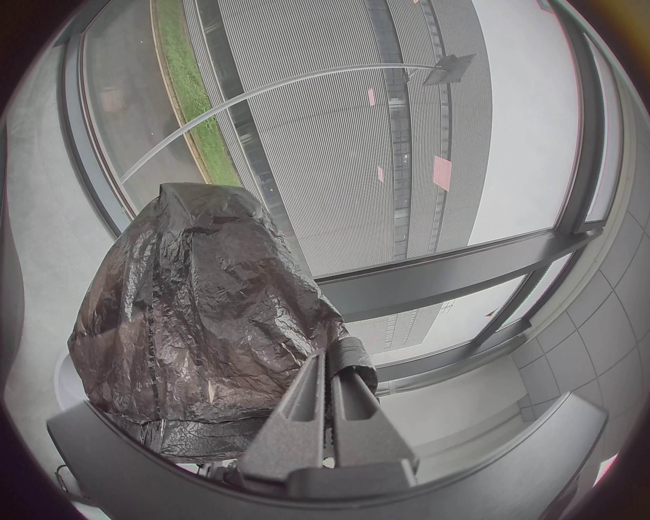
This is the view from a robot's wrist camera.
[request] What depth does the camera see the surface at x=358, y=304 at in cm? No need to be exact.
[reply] 55 centimeters.
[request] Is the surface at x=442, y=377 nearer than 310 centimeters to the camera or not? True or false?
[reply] True.
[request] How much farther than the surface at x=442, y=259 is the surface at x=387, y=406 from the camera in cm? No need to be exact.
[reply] 114 centimeters.
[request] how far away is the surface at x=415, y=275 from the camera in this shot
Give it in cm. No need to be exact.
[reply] 59 centimeters.
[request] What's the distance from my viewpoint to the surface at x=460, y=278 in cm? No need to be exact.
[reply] 53 centimeters.
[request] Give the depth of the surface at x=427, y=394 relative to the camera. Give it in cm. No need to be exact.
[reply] 173 centimeters.
